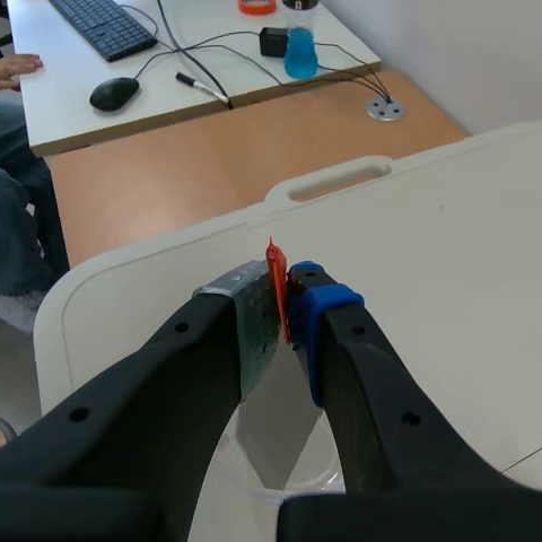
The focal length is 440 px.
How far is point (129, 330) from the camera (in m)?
0.31
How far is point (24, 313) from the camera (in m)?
1.23
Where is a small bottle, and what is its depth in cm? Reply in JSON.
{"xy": [300, 59], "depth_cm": 85.8}
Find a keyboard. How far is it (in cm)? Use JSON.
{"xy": [107, 27], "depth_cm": 93.9}
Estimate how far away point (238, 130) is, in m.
0.78
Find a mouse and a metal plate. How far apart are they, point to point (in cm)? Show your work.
Mouse: at (110, 96), depth ≈ 78.3 cm
Metal plate: at (388, 112), depth ≈ 82.8 cm
Difference across the image ≈ 50.4 cm
Depth difference = 82.8 - 78.3 = 4.5 cm
Distance = √(difference across the image² + depth difference²) = √(50.4² + 4.5²) = 50.6 cm
